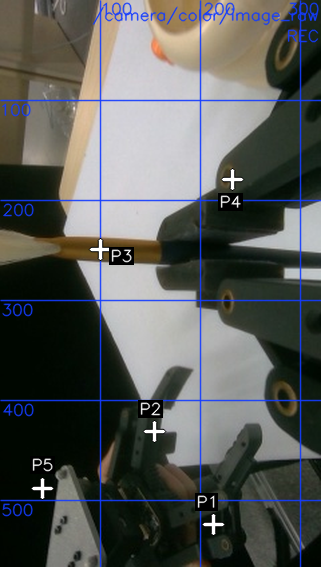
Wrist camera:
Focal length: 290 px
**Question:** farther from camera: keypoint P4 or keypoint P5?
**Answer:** keypoint P5

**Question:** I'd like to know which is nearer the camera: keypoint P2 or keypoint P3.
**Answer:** keypoint P3

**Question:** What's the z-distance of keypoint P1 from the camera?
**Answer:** ~180 millimeters

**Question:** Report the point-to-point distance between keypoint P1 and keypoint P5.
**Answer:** ~666 millimeters

